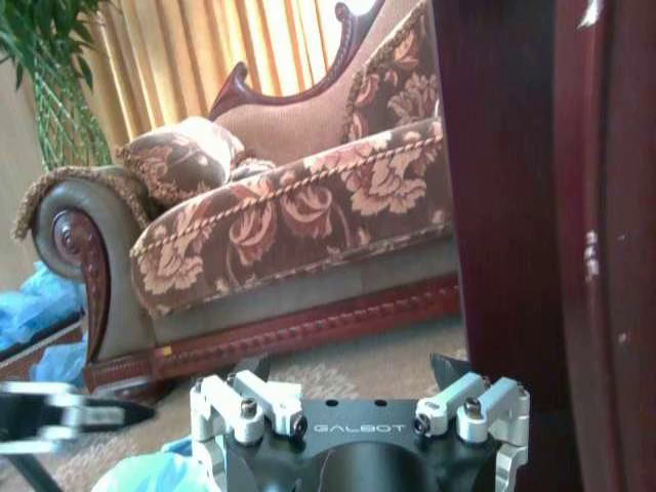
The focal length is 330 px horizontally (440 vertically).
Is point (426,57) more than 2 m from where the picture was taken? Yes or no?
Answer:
no
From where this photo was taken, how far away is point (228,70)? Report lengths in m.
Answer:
roughly 2.42 m
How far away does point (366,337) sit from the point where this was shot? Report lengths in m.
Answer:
roughly 1.11 m
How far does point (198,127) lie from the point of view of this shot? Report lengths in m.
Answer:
roughly 1.35 m
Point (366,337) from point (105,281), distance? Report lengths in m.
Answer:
roughly 0.83 m
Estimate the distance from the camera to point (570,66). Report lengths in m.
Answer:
roughly 0.19 m
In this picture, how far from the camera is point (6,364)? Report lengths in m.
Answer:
roughly 1.29 m
